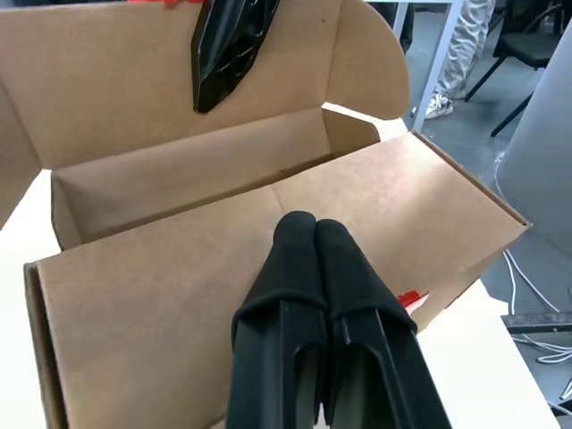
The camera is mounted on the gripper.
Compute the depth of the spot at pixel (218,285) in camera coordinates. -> 106 millimeters.
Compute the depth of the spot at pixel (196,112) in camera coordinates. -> 191 millimeters.
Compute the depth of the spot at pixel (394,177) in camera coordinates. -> 150 millimeters.
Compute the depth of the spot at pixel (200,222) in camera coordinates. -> 122 millimeters.
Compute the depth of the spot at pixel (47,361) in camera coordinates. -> 89 millimeters.
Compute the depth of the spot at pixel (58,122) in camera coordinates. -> 164 millimeters.
